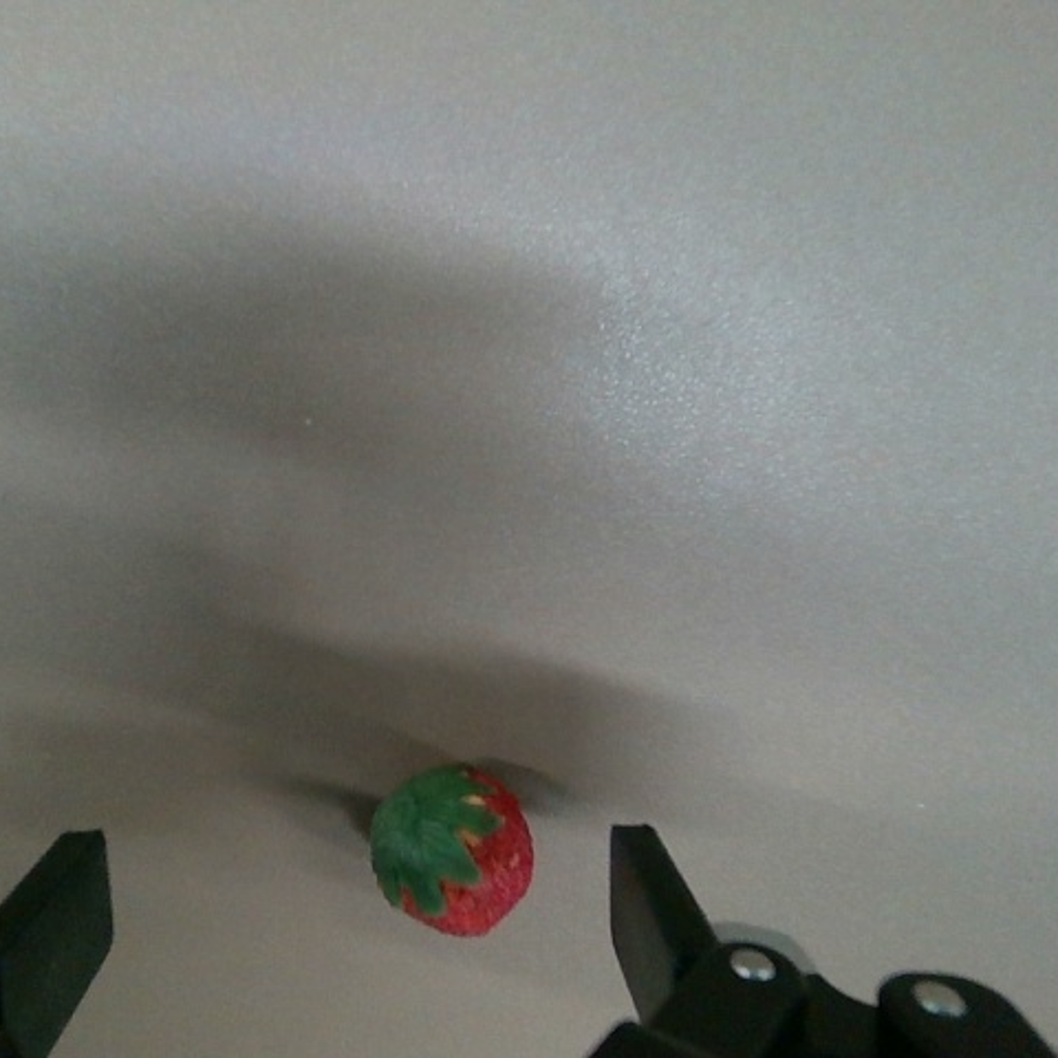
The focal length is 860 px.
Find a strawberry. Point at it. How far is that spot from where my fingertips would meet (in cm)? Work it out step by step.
Where the fingertips would meet: at (361, 843), depth ≈ 16.4 cm
Strawberry: at (452, 849), depth ≈ 15.4 cm
Forward = object depth − fingertip depth = 15.4 − 16.4 = -1.0 cm
Right of the fingertips ≈ 1.7 cm
Down from the fingertips ≈ -0.2 cm
Straight-line distance = √(forward² + right² + down²) = √((-1.0)² + 1.7² + (-0.2)²) = 2.0 cm
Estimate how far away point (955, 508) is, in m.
0.161
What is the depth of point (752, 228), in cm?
15.2
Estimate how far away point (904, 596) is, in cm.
16.5
